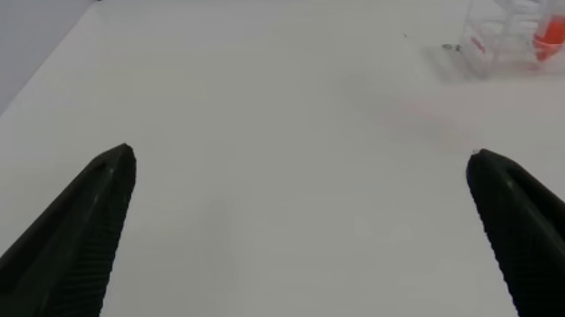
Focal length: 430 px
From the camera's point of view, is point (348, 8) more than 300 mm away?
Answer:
yes
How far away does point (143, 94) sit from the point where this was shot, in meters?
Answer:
0.427
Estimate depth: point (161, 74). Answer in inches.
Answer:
18.0
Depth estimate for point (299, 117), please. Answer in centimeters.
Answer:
39.8
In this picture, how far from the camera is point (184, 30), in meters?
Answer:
0.533
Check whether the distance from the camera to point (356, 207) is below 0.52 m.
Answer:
yes
